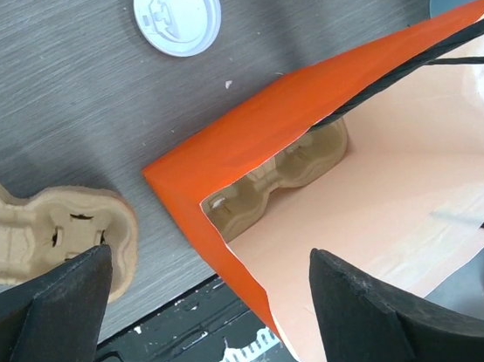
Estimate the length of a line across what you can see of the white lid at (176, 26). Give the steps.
True size ≈ 8.4 cm
Edges: (139, 26), (219, 26)
Size in the image = 219 - 139 = 80 px
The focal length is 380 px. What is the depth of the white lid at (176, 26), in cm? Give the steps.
Depth = focal length × true size / size in the image = 380 × 8.4 / 80 = 39.9 cm
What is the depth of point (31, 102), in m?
0.37
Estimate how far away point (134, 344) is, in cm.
44.3
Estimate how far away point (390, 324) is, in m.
0.08
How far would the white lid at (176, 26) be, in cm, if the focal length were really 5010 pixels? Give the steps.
Depth = focal length × true size / size in the image = 5010 × 8.4 / 80 = 526.0 cm
